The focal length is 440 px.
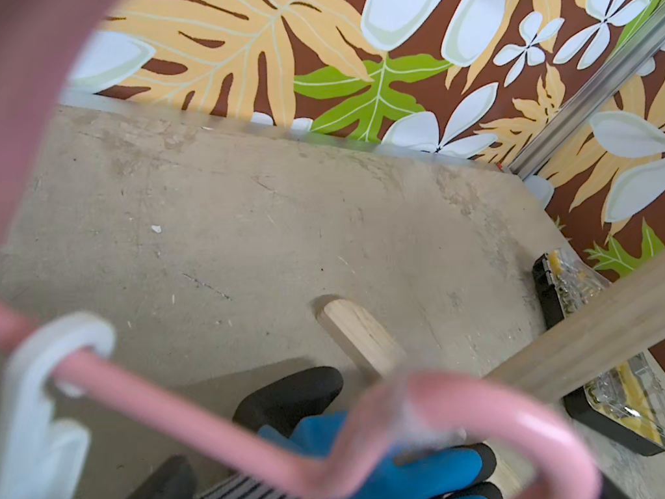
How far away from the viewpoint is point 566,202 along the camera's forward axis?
70.3 centimetres

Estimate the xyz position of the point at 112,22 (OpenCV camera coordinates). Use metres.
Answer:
(-0.149, -0.147, 0.315)

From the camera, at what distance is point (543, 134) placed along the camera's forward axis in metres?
0.691

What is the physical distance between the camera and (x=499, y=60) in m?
0.506

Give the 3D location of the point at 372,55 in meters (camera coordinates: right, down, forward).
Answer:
(0.042, -0.180, 0.424)

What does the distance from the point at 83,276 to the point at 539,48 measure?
1.777 feet

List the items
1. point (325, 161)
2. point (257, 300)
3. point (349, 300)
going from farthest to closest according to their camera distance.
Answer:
1. point (325, 161)
2. point (349, 300)
3. point (257, 300)

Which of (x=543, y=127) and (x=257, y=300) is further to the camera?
(x=543, y=127)

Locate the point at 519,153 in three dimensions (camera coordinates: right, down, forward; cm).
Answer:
(32.9, -15.7, 72.3)

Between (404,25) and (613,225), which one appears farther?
(613,225)

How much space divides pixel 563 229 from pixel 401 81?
424 millimetres

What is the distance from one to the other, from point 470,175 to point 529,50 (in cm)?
16.3

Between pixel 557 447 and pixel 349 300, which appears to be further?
pixel 349 300

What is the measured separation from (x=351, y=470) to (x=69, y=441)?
0.064 metres

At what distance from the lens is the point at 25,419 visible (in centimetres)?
8.8

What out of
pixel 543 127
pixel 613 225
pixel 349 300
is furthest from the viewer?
pixel 543 127

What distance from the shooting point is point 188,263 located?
0.909ft

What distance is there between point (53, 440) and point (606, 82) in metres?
0.761

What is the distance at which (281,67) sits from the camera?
0.396m

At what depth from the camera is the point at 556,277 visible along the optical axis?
0.462 m

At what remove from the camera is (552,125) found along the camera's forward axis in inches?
26.74

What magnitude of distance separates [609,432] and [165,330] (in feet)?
1.250

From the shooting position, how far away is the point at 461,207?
509 millimetres
